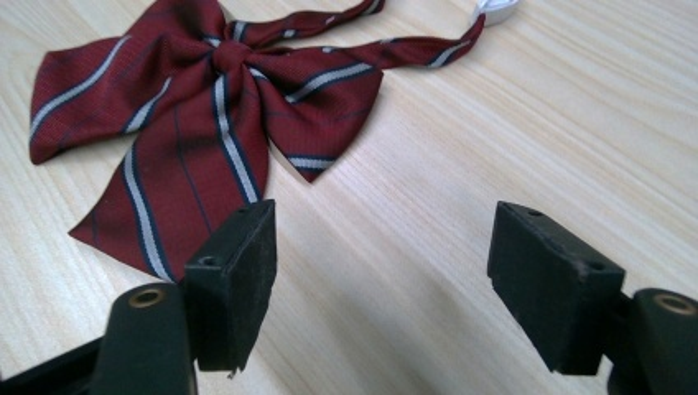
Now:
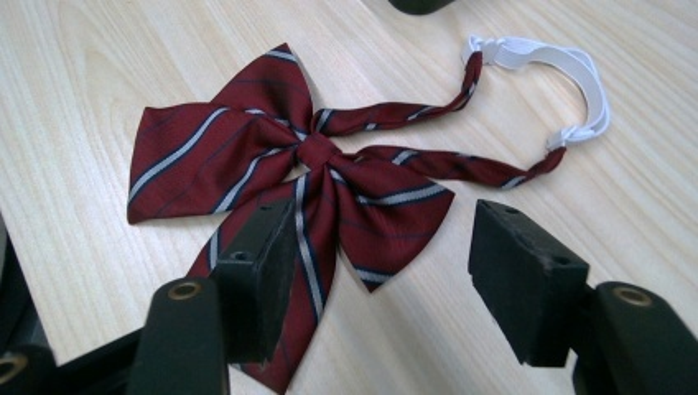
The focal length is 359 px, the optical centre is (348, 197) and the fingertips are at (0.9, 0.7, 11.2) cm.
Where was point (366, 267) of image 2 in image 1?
[300, 154]
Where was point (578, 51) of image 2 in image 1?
out of view
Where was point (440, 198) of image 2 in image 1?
[369, 75]
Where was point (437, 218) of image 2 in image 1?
[369, 94]
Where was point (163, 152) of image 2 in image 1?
[69, 84]
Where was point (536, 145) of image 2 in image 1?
[458, 27]
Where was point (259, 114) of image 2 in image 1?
[170, 36]
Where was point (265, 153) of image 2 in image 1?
[181, 71]
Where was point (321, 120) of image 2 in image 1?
[237, 33]
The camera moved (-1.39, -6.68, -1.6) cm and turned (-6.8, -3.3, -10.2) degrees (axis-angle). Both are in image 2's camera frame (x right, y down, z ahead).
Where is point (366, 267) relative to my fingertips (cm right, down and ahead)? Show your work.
Match in image 1: (300, 154)
Lens distortion: small
With the camera's turn undone = (300, 154) rotated by (6.8, 3.3, 10.2) degrees = (332, 104)
Parallax in y = 104 - 267 = -163 px
Pixels from centre = 104 - 197 = -93 px
Depth = (focal length · move down - pixels from centre · move ahead) / parallax = (359 · (-6.68) - (-93) · (-1.6)) / (-163) = (-2398.12 - 148.8) / (-163) = -2546.92 / (-163) = 15.6 cm
Right of the camera = (x - centre x) · depth / focal length = (366 - 348) · 15.6 / 359 = 0.8 cm
Down from the camera = (y - centre y) · depth / focal length = (267 - 197) · 15.6 / 359 = 3.0 cm
From the fingertips = (right, down, depth) - fingertips = (0.8, 3.0, 15.6) - (0.9, 0.7, 11.2) = (-0.1, 2.3, 4.4) cm
Is that point where the fingertips would close? no
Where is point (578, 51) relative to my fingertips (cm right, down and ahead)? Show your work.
Match in image 1: out of view, so can't triangulate
Estimated depth ≈ 18.8 cm
Right of the camera ≈ 12.2 cm
Down from the camera ≈ -7.7 cm
From the fingertips = (right, down, depth) - fingertips = (12.2, -7.7, 18.8) - (0.9, 0.7, 11.2) = (11.3, -8.4, 7.6) cm
Is that point where the fingertips would close? no
